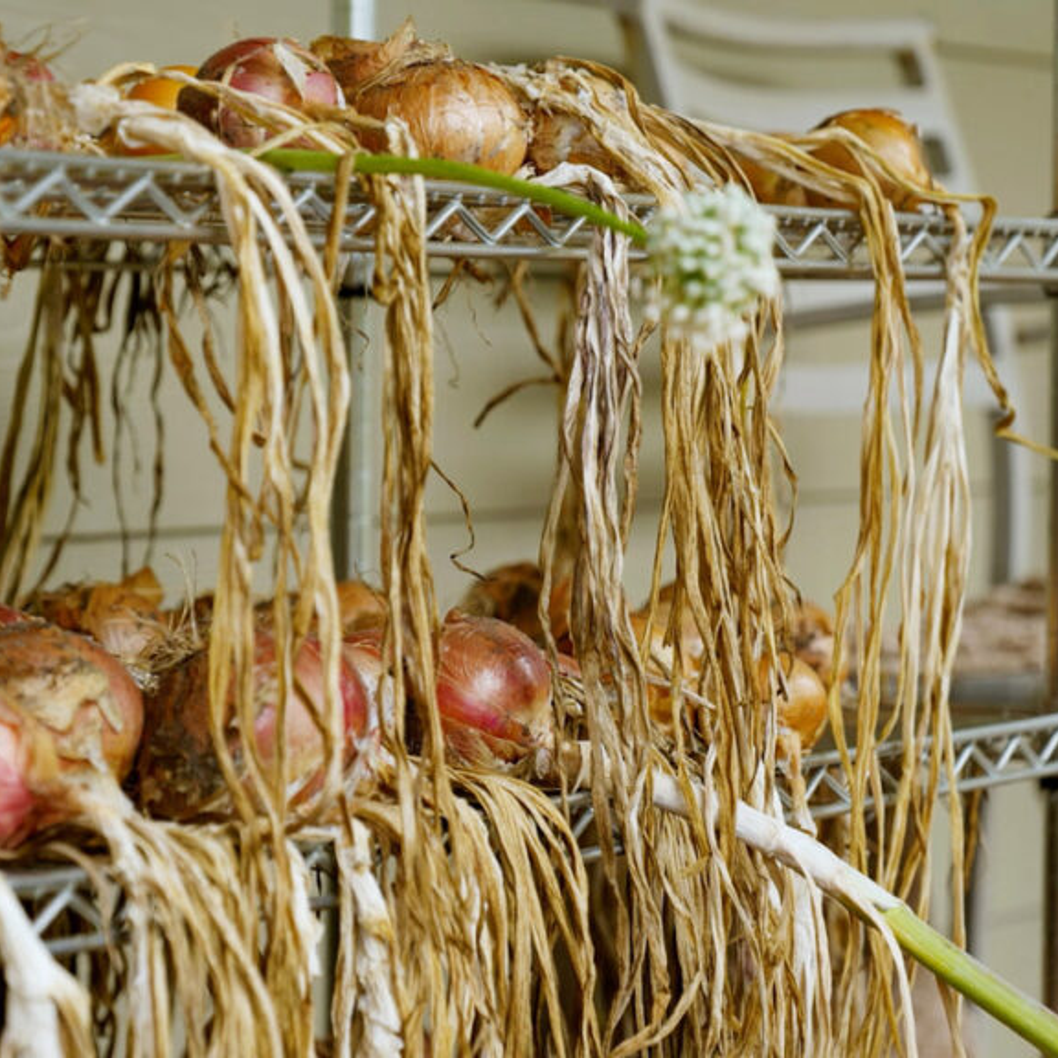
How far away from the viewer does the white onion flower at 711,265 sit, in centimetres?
124.7 centimetres
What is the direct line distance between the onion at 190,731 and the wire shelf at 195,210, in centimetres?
21.4 centimetres
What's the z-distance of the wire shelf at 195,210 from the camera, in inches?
52.6 inches
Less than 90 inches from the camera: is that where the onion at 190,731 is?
yes
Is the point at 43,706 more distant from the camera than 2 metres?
no
